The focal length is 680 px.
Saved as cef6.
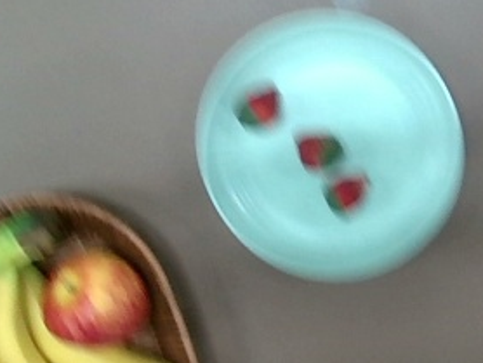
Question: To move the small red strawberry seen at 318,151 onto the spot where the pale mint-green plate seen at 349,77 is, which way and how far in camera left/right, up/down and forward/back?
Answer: Right by 2.4 centimeters / up by 5.7 centimeters / forward by 0.2 centimeters.

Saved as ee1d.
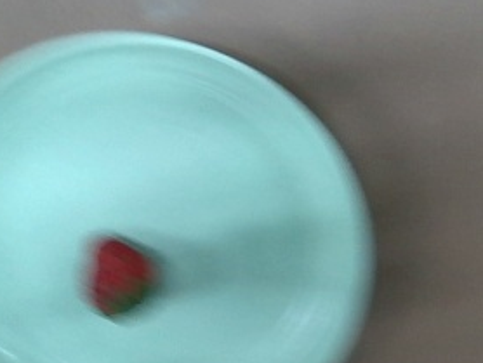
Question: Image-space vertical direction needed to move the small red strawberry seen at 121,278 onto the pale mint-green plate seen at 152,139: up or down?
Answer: Up.

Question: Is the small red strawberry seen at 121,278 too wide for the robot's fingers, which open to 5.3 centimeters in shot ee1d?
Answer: No.

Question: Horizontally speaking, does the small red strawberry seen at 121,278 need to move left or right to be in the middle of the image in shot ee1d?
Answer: Right.

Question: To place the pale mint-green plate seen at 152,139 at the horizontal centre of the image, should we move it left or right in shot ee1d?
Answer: Right.

